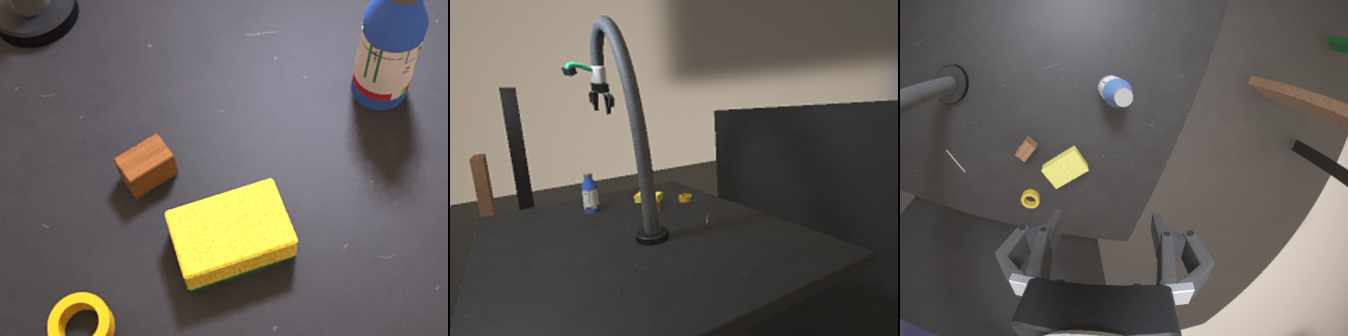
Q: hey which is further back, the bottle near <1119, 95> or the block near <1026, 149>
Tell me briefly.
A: The block.
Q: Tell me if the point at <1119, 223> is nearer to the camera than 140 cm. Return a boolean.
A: true
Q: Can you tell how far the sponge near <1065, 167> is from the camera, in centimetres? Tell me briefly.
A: It's 46.3 cm away.
